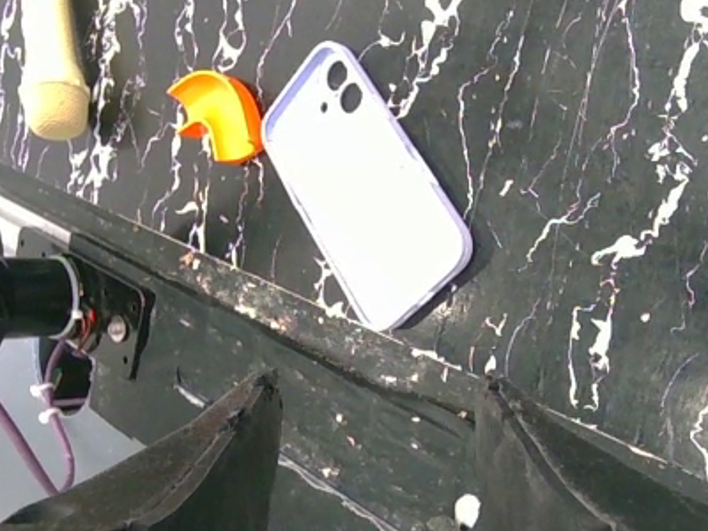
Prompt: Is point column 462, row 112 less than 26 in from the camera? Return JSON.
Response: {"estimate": true}

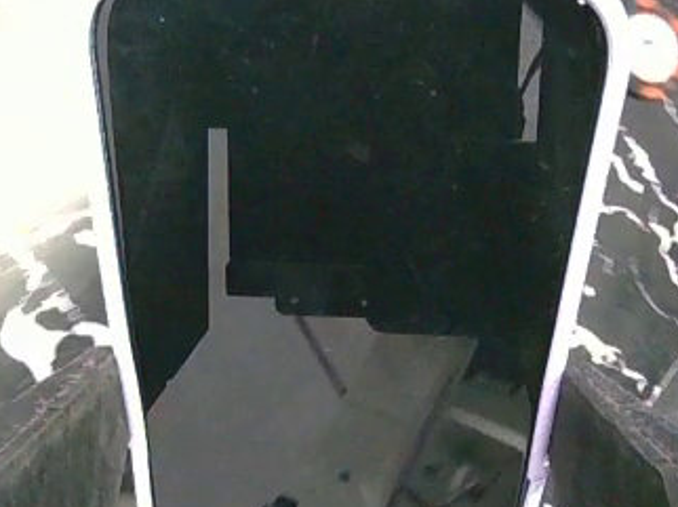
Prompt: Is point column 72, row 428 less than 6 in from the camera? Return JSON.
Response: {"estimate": true}

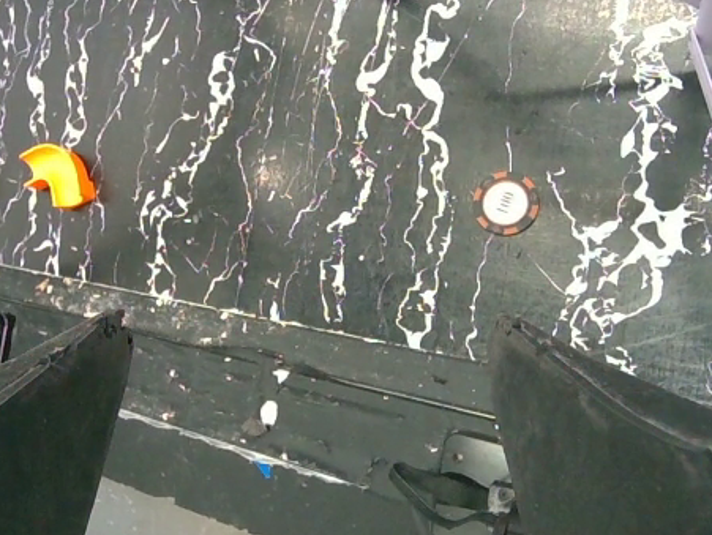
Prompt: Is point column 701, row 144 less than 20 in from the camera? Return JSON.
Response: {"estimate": true}

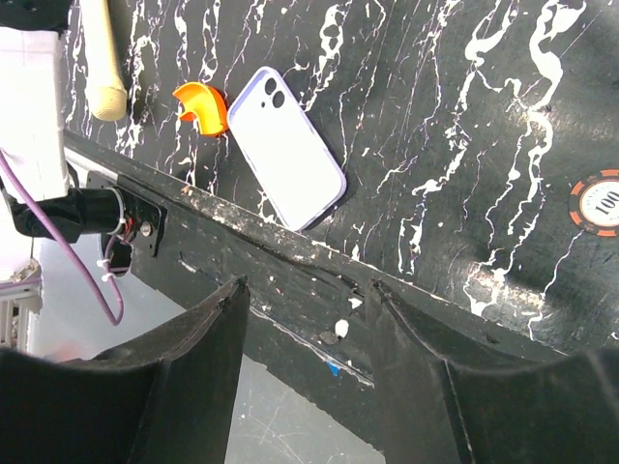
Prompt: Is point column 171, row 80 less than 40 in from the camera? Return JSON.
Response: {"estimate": true}

